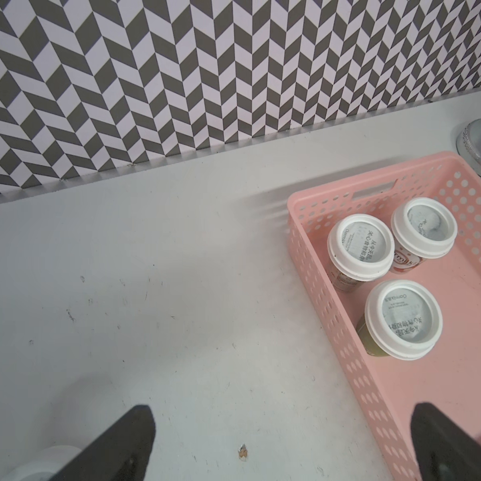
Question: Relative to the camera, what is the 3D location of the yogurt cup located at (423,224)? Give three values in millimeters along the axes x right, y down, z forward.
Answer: (189, -35, 325)

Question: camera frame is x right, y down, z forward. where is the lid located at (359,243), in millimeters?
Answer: (103, -13, 299)

